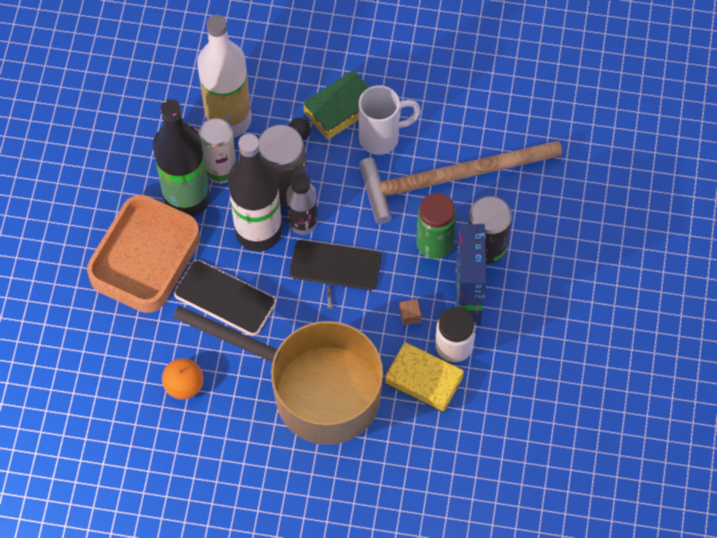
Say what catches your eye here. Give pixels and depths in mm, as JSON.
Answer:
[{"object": "hammer", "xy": [444, 175], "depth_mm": 3299}, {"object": "block", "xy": [410, 312], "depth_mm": 3192}]

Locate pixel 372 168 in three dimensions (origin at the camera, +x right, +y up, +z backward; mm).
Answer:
(23, 165, -3304)

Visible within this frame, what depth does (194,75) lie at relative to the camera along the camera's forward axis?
3.407 m

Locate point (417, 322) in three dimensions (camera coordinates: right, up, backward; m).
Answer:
(0.093, -0.085, -3.213)

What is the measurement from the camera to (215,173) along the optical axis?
129.38 inches

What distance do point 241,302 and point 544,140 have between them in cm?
57.7

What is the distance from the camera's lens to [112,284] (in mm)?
3244

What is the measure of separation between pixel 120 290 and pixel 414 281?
469 millimetres

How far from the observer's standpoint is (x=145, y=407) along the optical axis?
3.159m

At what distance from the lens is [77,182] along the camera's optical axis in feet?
10.906

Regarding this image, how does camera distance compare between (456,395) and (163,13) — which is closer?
(456,395)

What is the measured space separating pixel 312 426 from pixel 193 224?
413 millimetres

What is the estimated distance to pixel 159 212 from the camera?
10.782ft

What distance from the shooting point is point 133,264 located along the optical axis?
3.259m

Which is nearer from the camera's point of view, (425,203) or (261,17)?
(425,203)

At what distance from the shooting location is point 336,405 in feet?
10.349

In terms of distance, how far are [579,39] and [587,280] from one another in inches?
17.69
